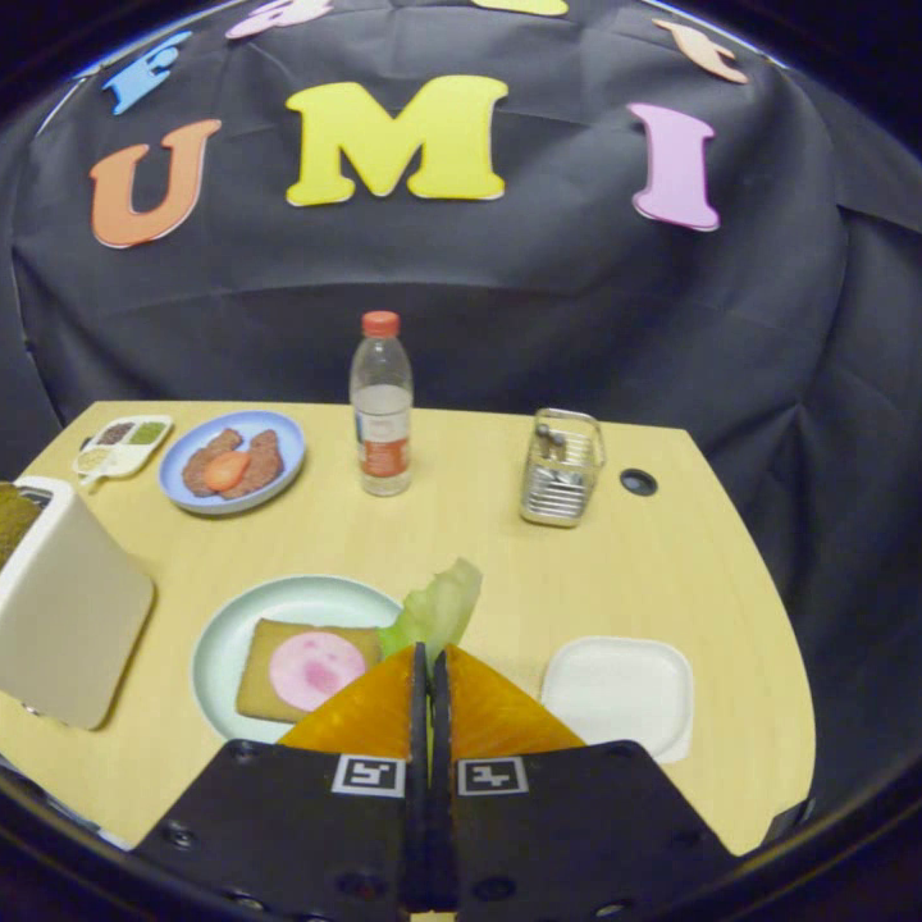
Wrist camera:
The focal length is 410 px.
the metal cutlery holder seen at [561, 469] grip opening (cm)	7.6
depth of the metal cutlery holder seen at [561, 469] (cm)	40.3
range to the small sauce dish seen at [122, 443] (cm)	51.9
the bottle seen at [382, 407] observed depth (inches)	15.6
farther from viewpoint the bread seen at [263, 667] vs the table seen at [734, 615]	table
